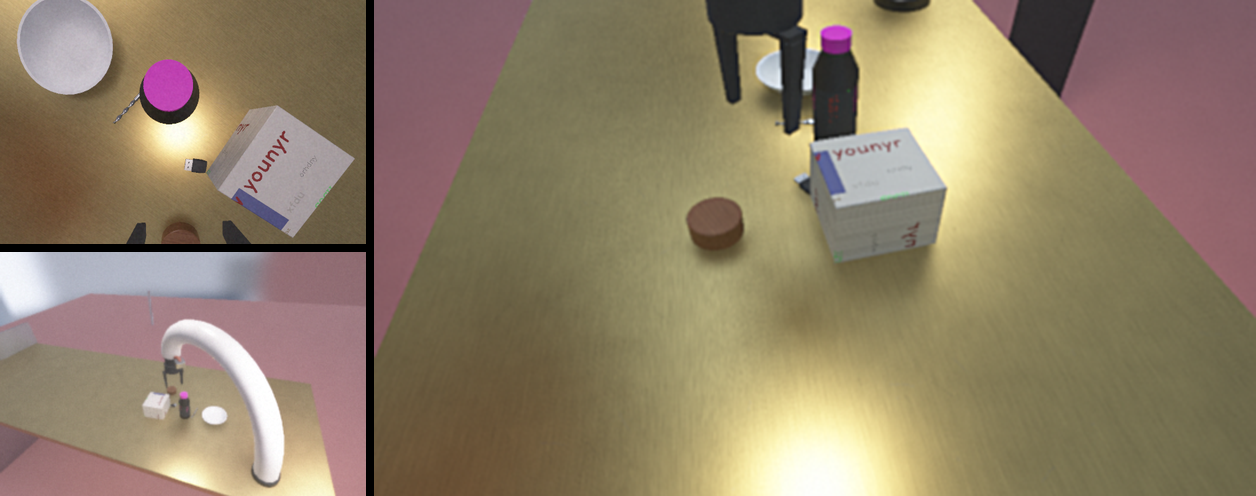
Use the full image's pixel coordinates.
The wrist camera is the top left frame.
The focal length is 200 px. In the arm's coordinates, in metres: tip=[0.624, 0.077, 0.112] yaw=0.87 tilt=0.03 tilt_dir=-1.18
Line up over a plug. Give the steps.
Plug: at (196, 165)
Spot straight below the gripper: (180, 190)
Error right in the image ≈ 0.020 m
Error up in the image ≈ 0.035 m
Image right, in the arm's axes = (cos(yaw), sin(yaw)) = (cos(0.87), sin(0.87)) = (0.645, 0.764)
Image up, in the arm's axes = (-sin(yaw), cos(yaw)) = (-0.764, 0.645)
Move = error right × image right + error up × image up = 0.020 × (0.645, 0.764) + 0.035 × (-0.764, 0.645) = (-0.014, 0.038) m
New position = tip + move = (0.624, 0.077) + (-0.014, 0.038) = (0.610, 0.115) m
Distance to move = √((-0.014)² + 0.038²) = 0.040 m
Lined up before the move (within 0.02 m)? 0.040 ≥ 0.02, so no
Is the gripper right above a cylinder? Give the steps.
Cylinder: at (180, 242)
Spot straight below the gripper: (180, 190)
Error right in the image ≈ -0.001 m
Error up in the image ≈ -0.059 m
Image right, in the arm's axes = (cos(yaw), sin(yaw)) = (cos(0.87), sin(0.87)) = (0.645, 0.764)
Image up, in the arm's axes = (-sin(yaw), cos(yaw)) = (-0.764, 0.645)
Move = error right × image right + error up × image up = -0.001 × (0.645, 0.764) + (-0.059) × (-0.764, 0.645) = (0.044, -0.039) m
New position = tip + move = (0.624, 0.077) + (0.044, -0.039) = (0.668, 0.038) m
Distance to move = √(0.044² + (-0.039)²) = 0.059 m
Lined up (within 0.02 m)? 0.059 ≥ 0.02, so no
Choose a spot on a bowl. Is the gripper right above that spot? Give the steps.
Bowl: at (64, 43)
Spot straight below the gripper: (180, 190)
Error right in the image ≈ -0.132 m
Error up in the image ≈ 0.181 m
Image right, in the arm's axes = (cos(yaw), sin(yaw)) = (cos(0.87), sin(0.87)) = (0.645, 0.764)
Image up, in the arm's axes = (-sin(yaw), cos(yaw)) = (-0.764, 0.645)
Move = error right × image right + error up × image up = -0.132 × (0.645, 0.764) + 0.181 × (-0.764, 0.645) = (-0.223, 0.016) m
New position = tip + move = (0.624, 0.077) + (-0.223, 0.016) = (0.401, 0.093) m
Distance to move = √((-0.223)² + 0.016²) = 0.224 m
Lined up (within 0.02 m)? 0.224 ≥ 0.02, so no
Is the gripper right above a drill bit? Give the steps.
Drill bit: at (127, 108)
Spot straight below the gripper: (180, 190)
Error right in the image ≈ -0.062 m
Error up in the image ≈ 0.106 m
Image right, in the arm's axes = (cos(yaw), sin(yaw)) = (cos(0.87), sin(0.87)) = (0.645, 0.764)
Image up, in the arm's axes = (-sin(yaw), cos(yaw)) = (-0.764, 0.645)
Move = error right × image right + error up × image up = -0.062 × (0.645, 0.764) + 0.106 × (-0.764, 0.645) = (-0.121, 0.021) m
New position = tip + move = (0.624, 0.077) + (-0.121, 0.021) = (0.503, 0.098) m
Distance to move = √((-0.121)² + 0.021²) = 0.123 m
Lined up (within 0.02 m)? 0.123 ≥ 0.02, so no
